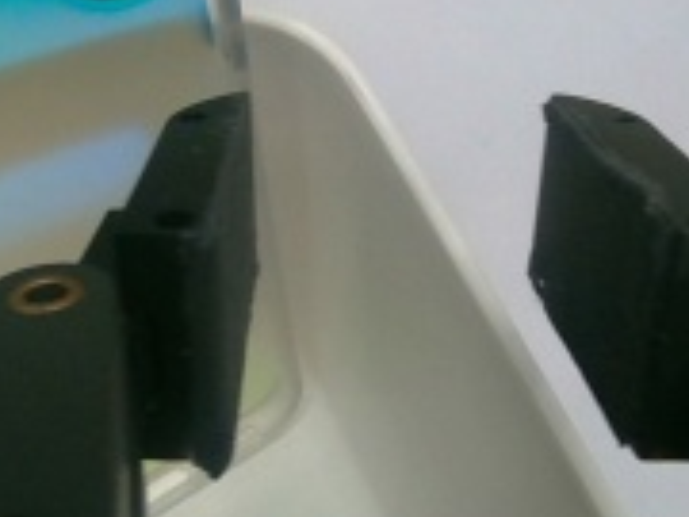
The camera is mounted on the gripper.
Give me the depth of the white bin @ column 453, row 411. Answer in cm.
14.0 centimeters.
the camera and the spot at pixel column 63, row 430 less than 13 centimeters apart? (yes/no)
Yes.
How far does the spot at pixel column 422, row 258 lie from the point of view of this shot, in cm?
12.7 centimeters.
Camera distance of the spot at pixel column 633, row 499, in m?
0.207 meters.
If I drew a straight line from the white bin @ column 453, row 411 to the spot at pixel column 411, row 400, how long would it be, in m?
0.018 meters.
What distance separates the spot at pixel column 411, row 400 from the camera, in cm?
15.7 centimeters.
